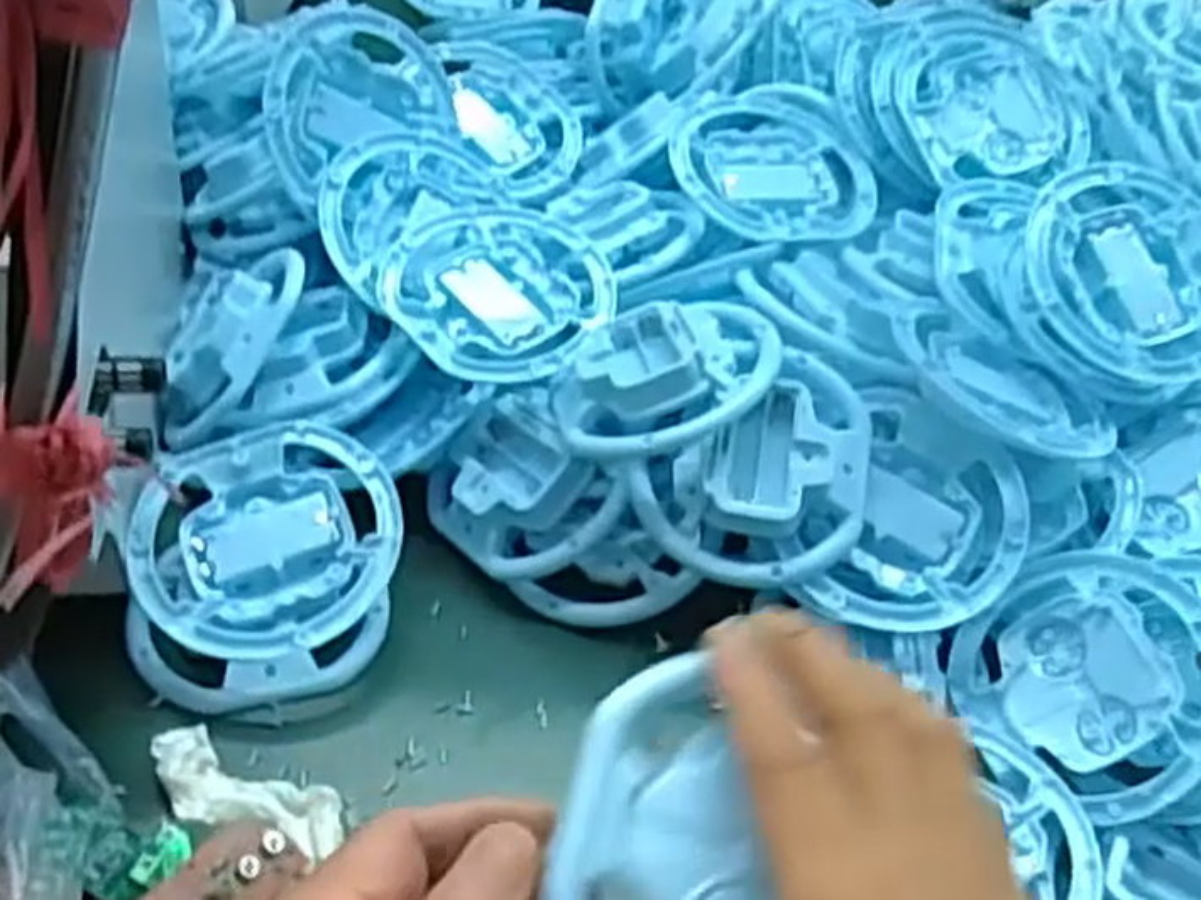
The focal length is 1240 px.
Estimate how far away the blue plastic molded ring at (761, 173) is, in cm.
62.5
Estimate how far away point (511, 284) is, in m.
0.557
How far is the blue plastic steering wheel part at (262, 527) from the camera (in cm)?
50.8
